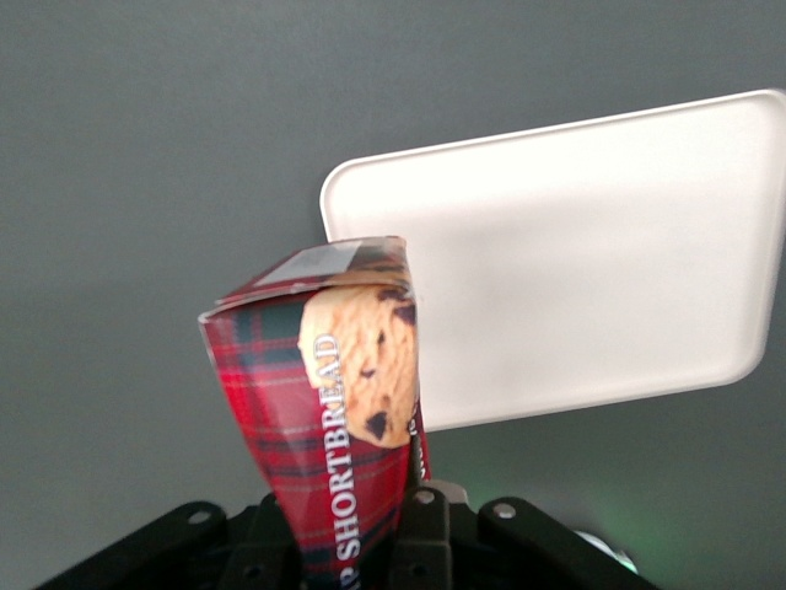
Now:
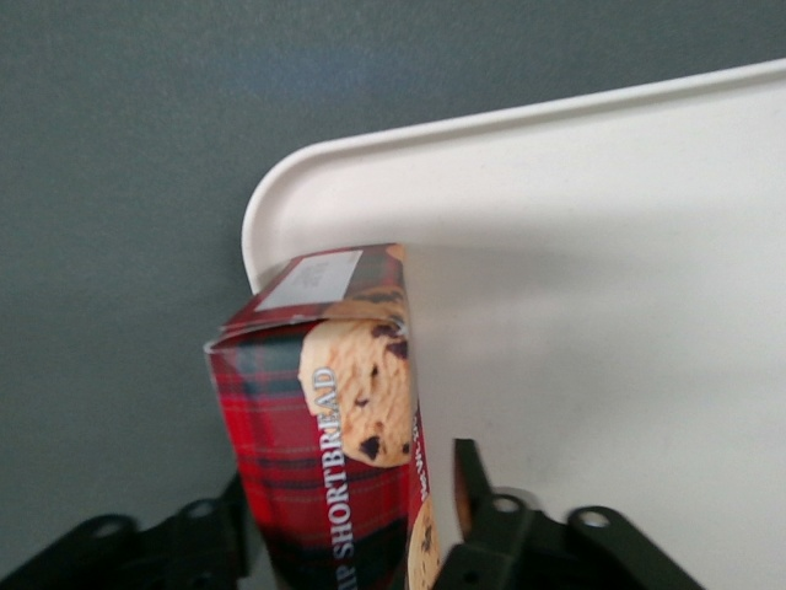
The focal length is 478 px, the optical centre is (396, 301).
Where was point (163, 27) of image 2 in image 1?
[294, 120]
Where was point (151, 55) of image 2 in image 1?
[289, 130]
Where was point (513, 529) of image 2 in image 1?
on the gripper
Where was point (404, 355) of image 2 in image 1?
moved
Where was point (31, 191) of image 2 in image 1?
[242, 177]
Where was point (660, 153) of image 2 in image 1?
[470, 164]
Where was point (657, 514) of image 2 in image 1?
[483, 308]
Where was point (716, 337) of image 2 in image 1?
[497, 233]
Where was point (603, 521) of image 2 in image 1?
on the gripper
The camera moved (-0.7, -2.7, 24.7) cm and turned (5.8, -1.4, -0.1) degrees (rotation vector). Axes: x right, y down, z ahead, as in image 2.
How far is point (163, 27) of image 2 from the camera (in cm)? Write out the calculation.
Same point in image 1: (294, 120)
Lens distortion: small
With the camera's turn undone = (294, 120) rotated by (-5.8, 1.4, 0.1) degrees = (309, 174)
Parallax in y = 174 − 27 = 147 px
Pixels from centre = 174 − 301 = -127 px
Depth = (focal length × move down − pixels from centre × move ahead) ÷ parallax = (478 × (-2.7) − (-127) × 24.7) ÷ 147 = (-1290.6 − (-3136.9)) ÷ 147 = 1846.3 ÷ 147 = 12.6 cm
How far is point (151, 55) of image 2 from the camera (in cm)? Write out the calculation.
Same point in image 1: (289, 130)
Lens distortion: small
With the camera's turn undone = (289, 130) rotated by (-5.8, 1.4, 0.1) degrees = (304, 183)
Parallax in x = 304 − 151 = 153 px
Pixels from centre = 304 − 396 = -92 px
Depth = (focal length × move right − pixels from centre × move ahead) ÷ parallax = (478 × (-0.7) − (-92) × 24.7) ÷ 153 = (-334.6 − (-2272.4)) ÷ 153 = 1937.8 ÷ 153 = 12.7 cm
